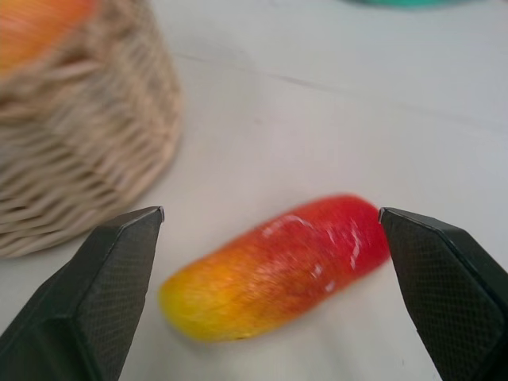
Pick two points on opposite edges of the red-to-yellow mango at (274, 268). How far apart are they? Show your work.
Physical size ≈ 4.5 cm
Endpoints: (253, 229), (300, 314)
Apparent size = √((300 − 253)² + (314 − 229)²) = 97 px
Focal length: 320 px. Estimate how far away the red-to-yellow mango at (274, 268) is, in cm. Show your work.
Depth = focal length × physical size ÷ apparent size = 320 × 4.5 ÷ 97 = 14.8 cm
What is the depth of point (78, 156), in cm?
14.8
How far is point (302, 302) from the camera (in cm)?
14.2
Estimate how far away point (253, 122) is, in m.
0.24
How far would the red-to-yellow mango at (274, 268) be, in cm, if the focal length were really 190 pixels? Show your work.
Depth = focal length × physical size ÷ apparent size = 190 × 4.5 ÷ 97 = 8.8 cm
